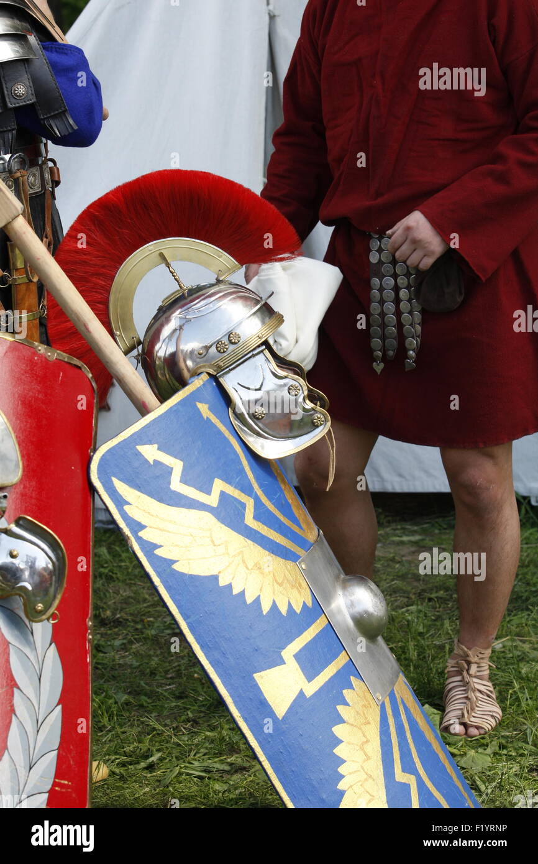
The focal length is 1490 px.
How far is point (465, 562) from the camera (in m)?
2.95
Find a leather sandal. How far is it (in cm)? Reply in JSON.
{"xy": [469, 692], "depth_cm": 299.4}
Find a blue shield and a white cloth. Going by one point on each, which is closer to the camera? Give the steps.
Blue shield: at (264, 613), depth ≈ 214.4 cm
White cloth: at (298, 303), depth ≈ 247.2 cm
Comparison: 214.4 < 247.2
Closer to the camera: blue shield
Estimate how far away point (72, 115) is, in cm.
272.1
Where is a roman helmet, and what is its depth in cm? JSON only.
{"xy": [194, 310], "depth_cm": 222.7}
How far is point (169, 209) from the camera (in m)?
2.29
